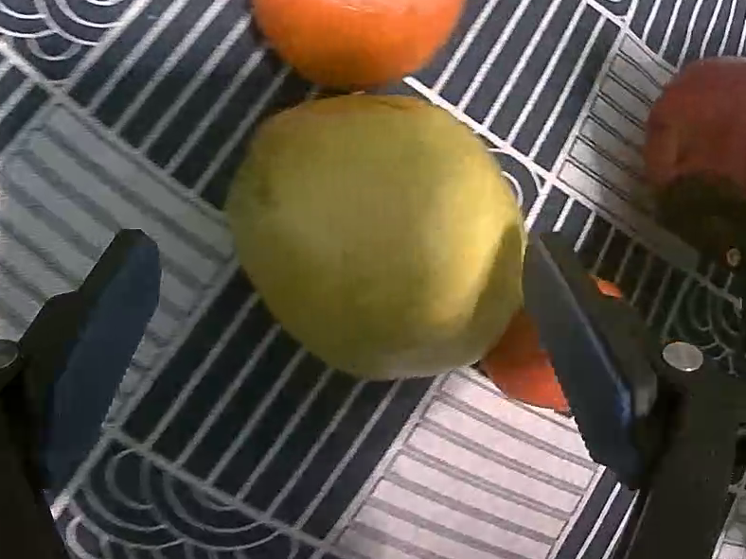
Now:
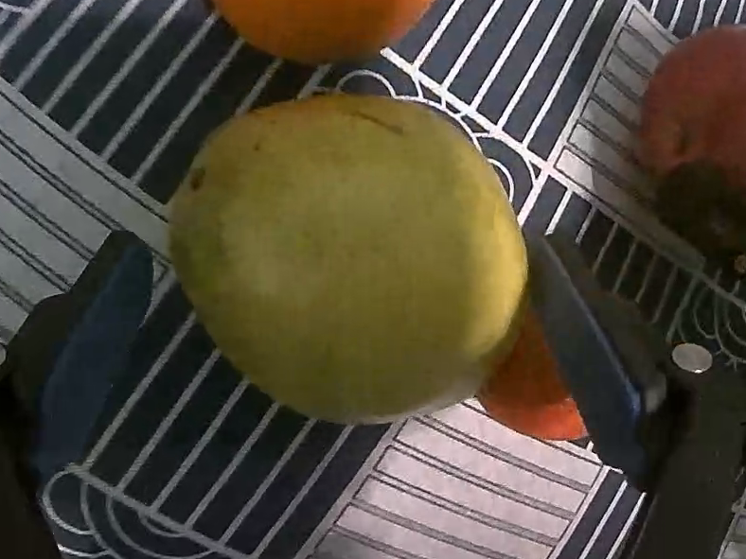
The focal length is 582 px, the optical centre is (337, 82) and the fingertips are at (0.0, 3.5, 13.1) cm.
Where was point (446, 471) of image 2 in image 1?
[468, 448]
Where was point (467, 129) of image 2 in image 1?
[479, 141]
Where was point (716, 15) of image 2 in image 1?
[703, 39]
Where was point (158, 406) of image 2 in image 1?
[218, 384]
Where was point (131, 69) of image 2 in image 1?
[190, 95]
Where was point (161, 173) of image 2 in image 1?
[219, 185]
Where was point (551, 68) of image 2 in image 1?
[553, 91]
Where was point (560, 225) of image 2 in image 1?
[563, 229]
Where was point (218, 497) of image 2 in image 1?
[266, 470]
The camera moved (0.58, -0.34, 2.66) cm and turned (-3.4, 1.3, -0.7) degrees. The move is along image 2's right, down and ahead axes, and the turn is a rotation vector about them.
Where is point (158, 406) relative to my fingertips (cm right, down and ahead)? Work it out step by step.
Match in image 1: (218, 384)
Lens distortion: too large to triangulate
Depth by eye ≈ 12.6 cm
Right of the camera ≈ -4.6 cm
Down from the camera ≈ 8.2 cm
From the fingertips = (right, down, depth) − fingertips = (-4.6, 8.2, 12.6) − (0.0, 3.5, 13.1) = (-4.6, 4.7, -0.5) cm
Between the fingers? no
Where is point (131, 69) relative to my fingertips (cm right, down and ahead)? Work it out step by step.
Match in image 1: (190, 95)
Lens distortion: too large to triangulate
Depth by eye ≈ 14.8 cm
Right of the camera ≈ -5.5 cm
Down from the camera ≈ -0.3 cm
From the fingertips = (right, down, depth) − fingertips = (-5.5, -0.3, 14.8) − (0.0, 3.5, 13.1) = (-5.5, -3.8, 1.7) cm
Between the fingers? no
